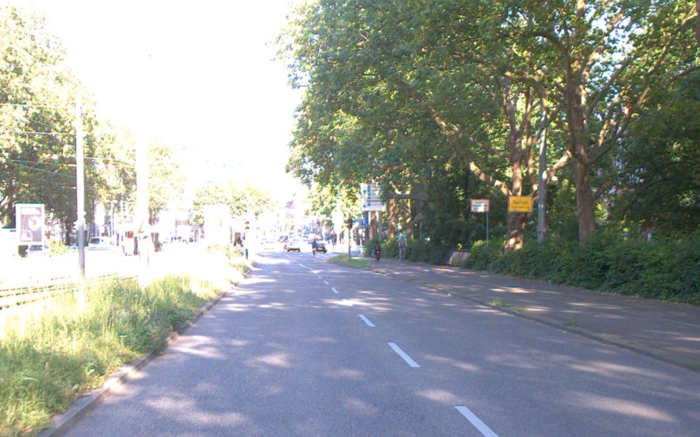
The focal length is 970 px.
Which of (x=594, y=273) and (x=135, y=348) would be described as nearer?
(x=135, y=348)

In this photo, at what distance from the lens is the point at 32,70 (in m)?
67.6

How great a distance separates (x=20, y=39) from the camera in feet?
222

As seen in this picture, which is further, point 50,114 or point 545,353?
point 50,114

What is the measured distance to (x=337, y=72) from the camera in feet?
107

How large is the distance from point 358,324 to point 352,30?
12.8 m

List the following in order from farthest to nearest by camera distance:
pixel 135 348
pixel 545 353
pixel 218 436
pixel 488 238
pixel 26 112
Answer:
pixel 26 112 → pixel 488 238 → pixel 545 353 → pixel 135 348 → pixel 218 436

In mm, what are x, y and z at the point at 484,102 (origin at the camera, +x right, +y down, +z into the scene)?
(7022, -5764, 51102)

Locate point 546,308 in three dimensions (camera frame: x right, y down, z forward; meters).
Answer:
(4.48, 1.96, 22.26)

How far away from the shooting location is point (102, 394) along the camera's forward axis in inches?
360

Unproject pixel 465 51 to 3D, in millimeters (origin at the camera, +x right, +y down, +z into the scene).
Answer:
(3583, -4974, 30453)

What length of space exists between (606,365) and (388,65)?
19422 mm

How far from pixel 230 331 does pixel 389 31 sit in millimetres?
15423

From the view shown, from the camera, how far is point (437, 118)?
43652mm

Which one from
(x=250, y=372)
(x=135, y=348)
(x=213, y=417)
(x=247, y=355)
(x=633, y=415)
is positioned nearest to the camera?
(x=213, y=417)

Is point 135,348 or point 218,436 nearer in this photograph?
point 218,436

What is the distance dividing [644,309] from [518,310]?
2.70 metres

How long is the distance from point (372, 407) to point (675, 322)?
10.5 meters

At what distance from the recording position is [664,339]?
15.3 m

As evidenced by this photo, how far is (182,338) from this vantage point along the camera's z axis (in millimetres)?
15082

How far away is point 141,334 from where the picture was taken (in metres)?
12.8

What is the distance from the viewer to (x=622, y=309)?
70.6ft

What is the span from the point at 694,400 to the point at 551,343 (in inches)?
215
